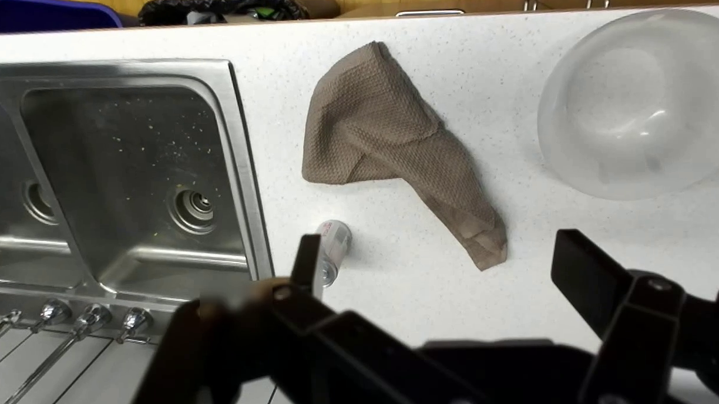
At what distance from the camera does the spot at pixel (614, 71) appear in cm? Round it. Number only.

50

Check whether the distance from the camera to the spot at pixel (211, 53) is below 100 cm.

Yes.

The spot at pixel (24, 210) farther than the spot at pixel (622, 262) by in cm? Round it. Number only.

39

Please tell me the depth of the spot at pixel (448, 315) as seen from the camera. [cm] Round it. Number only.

73

